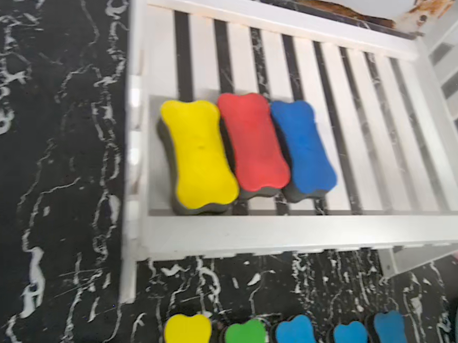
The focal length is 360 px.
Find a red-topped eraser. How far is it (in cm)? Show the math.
Position in the image: (260, 165)
Endpoints: (237, 94), (269, 196)
Apparent span = √((269 - 237)² + (196 - 94)²) = 107 px
True span ≈ 7.2 cm
Distance from the camera = focal length · true span / apparent span = 360 · 7.2 / 107 = 24.2 cm
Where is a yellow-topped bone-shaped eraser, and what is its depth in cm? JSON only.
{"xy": [186, 330], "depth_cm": 29.9}
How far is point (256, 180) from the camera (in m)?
0.224
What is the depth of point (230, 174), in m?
0.219
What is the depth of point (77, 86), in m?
0.371
